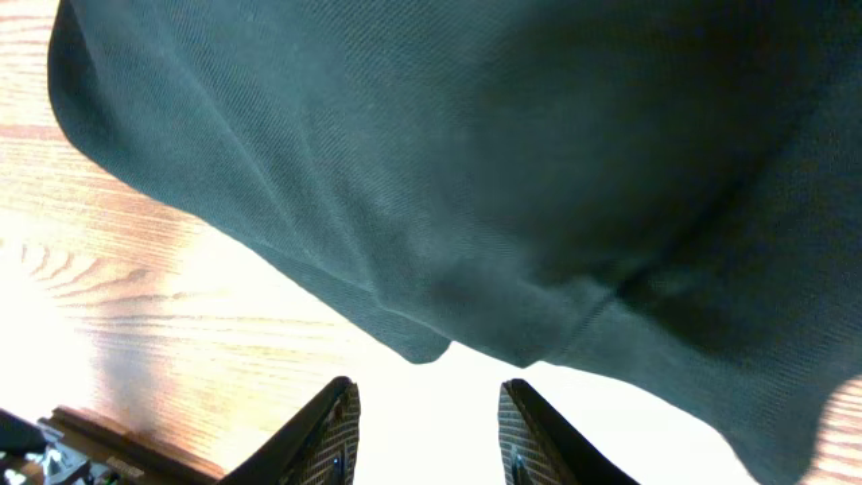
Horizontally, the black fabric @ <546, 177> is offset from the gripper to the right.
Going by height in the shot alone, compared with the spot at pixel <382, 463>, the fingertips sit higher.
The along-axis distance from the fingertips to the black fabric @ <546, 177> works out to 71 millimetres.
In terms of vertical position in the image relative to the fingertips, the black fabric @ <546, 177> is further up.
